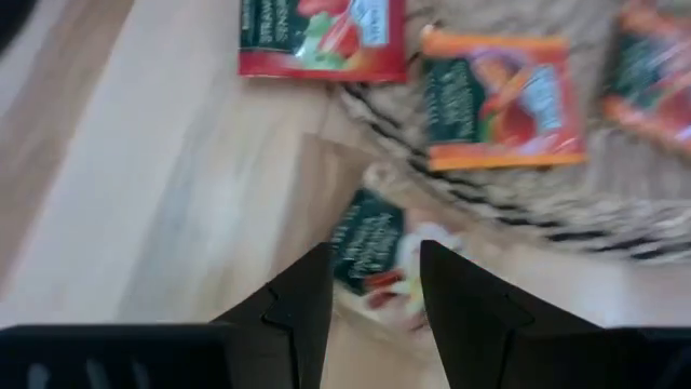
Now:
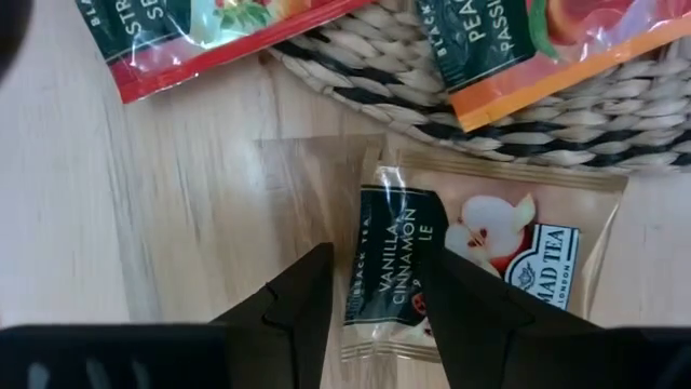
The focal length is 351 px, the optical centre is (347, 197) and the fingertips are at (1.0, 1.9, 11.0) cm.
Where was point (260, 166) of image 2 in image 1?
[299, 149]
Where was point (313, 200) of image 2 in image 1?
[325, 183]
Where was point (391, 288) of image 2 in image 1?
[356, 261]
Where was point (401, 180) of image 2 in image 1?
[387, 194]
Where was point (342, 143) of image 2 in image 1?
[356, 155]
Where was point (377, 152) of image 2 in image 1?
[376, 169]
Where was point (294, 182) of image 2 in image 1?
[317, 167]
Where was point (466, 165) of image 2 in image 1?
[427, 202]
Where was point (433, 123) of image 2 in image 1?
[416, 161]
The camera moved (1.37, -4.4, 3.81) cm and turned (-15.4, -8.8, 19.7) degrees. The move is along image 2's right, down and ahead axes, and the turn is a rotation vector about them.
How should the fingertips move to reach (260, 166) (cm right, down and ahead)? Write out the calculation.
In image 1: (299, 149)
Lens distortion: small
With the camera's turn undone = (299, 149) rotated by (15.4, 8.8, -19.7) degrees = (320, 61)
Shift in y = 61 - 166 = -105 px
Pixels from centre = 61 - 197 = -136 px
Depth = (focal length * move down - pixels from centre * move ahead) / shift = (351 * (-4.4) - (-136) * 3.81) / (-105) = (-1544.4 - (-518.16)) / (-105) = -1026.24 / (-105) = 9.8 cm
Right of the camera = (x - centre x) * depth / focal length = (260 - 347) * 9.8 / 351 = -2.4 cm
Down from the camera = (y - centre y) * depth / focal length = (166 - 197) * 9.8 / 351 = -0.9 cm
From the fingertips = (right, down, depth) - fingertips = (-2.4, -0.9, 9.8) - (1.0, 1.9, 11.0) = (-3.4, -2.8, -1.2) cm
Between the fingers? no
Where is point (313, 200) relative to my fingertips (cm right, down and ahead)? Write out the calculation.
In image 1: (325, 183)
Lens distortion: small
With the camera's turn undone = (325, 183) rotated by (15.4, 8.8, -19.7) degrees = (358, 86)
Shift in y = 86 - 200 = -114 px
Pixels from centre = 86 - 197 = -111 px
Depth = (focal length * move down - pixels from centre * move ahead) / shift = (351 * (-4.4) - (-111) * 3.81) / (-114) = (-1544.4 - (-422.91)) / (-114) = -1121.49 / (-114) = 9.8 cm
Right of the camera = (x - centre x) * depth / focal length = (313 - 347) * 9.8 / 351 = -0.9 cm
Down from the camera = (y - centre y) * depth / focal length = (200 - 197) * 9.8 / 351 = 0.1 cm
From the fingertips = (right, down, depth) - fingertips = (-0.9, 0.1, 9.8) - (1.0, 1.9, 11.0) = (-1.9, -1.8, -1.2) cm
Between the fingers? no
